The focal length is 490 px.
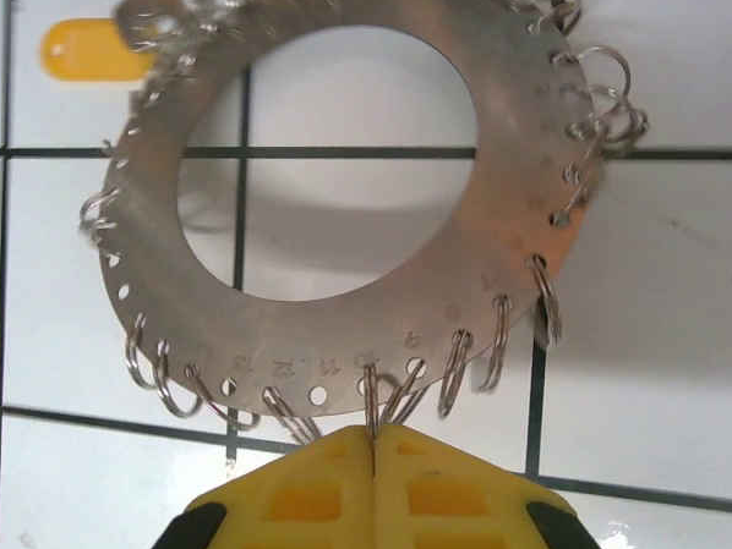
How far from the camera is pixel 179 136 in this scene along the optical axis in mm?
155

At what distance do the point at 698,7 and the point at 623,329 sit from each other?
0.311ft

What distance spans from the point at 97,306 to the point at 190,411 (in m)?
0.053

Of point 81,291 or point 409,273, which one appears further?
point 81,291

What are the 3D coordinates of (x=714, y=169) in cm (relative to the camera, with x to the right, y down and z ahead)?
(10.0, -3.0, 13.8)

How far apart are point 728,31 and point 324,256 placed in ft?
0.441

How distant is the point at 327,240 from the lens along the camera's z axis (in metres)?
0.160

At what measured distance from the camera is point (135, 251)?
0.487 ft

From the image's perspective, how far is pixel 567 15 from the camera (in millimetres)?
143

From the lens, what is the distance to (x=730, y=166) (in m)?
0.137

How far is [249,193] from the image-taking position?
0.165 meters

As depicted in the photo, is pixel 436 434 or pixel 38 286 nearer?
pixel 436 434

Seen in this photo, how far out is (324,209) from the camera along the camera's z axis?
16.0cm

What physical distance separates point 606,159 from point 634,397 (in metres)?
0.071

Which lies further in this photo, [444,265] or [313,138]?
[313,138]

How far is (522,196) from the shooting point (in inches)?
5.20

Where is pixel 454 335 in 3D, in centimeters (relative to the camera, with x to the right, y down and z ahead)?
(2.4, 1.7, 13.2)
